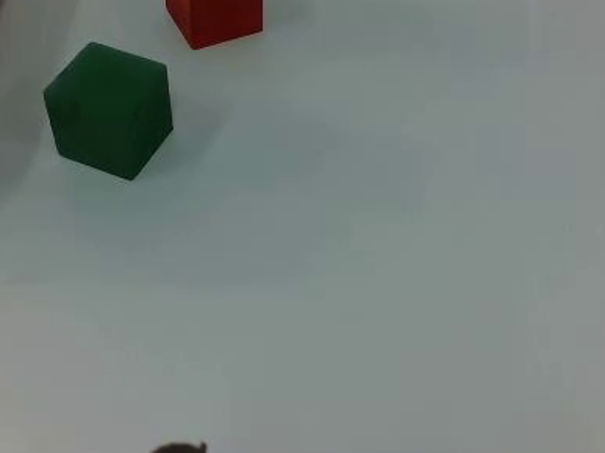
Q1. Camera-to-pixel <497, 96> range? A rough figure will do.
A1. roughly 0.59m

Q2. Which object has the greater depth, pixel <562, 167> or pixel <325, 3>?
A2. pixel <325, 3>

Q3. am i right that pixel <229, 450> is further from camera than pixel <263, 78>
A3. no

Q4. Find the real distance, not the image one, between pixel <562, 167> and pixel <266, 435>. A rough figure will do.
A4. roughly 0.24m

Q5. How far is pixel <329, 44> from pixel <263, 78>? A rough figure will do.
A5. roughly 0.05m

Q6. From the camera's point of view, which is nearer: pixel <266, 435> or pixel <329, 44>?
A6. pixel <266, 435>

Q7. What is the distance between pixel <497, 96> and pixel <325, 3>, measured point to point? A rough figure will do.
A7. roughly 0.14m

